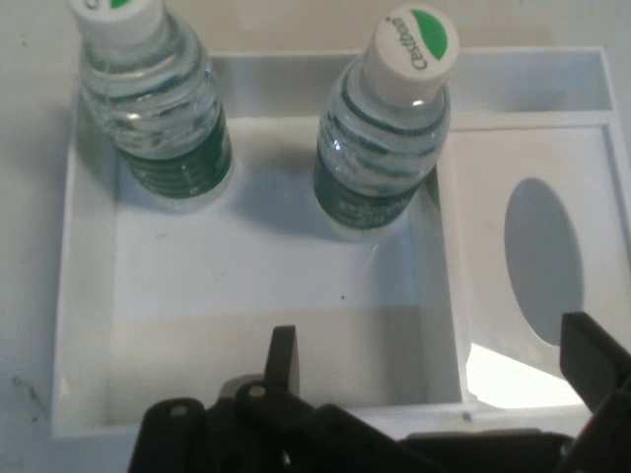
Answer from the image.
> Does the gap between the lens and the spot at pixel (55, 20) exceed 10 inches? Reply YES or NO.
YES
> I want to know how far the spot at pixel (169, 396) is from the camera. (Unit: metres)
About 0.351 metres from the camera.
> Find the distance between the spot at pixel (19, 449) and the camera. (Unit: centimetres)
It's about 33.9 centimetres away.
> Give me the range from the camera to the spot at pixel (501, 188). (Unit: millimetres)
That's 324 millimetres.
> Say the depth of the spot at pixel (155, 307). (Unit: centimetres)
I'd estimate 36.4 centimetres.
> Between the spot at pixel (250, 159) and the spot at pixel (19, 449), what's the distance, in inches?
Estimated: 8.6 inches.
